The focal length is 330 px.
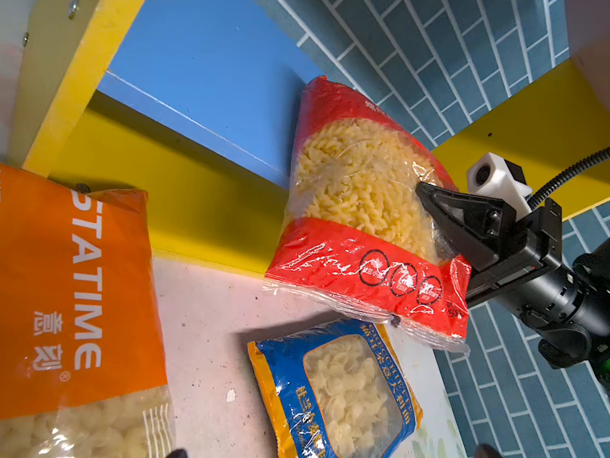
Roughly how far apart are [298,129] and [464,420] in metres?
0.706

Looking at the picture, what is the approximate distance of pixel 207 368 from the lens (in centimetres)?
29.2

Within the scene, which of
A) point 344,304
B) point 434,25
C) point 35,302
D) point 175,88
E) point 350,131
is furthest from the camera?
point 434,25

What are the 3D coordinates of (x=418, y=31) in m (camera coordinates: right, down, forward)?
(0.178, -0.280, 0.535)

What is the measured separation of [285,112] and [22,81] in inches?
7.56

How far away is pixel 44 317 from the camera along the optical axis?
0.172 m

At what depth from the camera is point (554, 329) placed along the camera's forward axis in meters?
0.236

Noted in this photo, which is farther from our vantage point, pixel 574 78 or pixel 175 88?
pixel 574 78

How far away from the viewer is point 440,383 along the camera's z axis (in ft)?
2.127

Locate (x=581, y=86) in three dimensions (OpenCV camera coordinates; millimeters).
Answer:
(380, -180, 450)

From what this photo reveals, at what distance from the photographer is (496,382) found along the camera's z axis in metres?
0.649

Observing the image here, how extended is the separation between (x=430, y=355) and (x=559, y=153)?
1.389ft

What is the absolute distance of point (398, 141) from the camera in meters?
0.261

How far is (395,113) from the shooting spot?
0.663 meters

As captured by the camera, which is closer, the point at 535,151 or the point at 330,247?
the point at 330,247

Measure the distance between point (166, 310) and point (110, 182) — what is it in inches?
4.34

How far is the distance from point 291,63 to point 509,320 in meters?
0.642

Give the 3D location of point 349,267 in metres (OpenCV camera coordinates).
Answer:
(0.029, 0.024, 0.209)

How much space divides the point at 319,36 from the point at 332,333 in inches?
15.67

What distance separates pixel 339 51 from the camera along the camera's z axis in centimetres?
53.9

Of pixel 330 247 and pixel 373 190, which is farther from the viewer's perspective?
pixel 373 190

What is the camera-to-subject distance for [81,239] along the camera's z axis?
0.199 meters

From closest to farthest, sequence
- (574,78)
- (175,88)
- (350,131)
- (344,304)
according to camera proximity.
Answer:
1. (175,88)
2. (344,304)
3. (350,131)
4. (574,78)
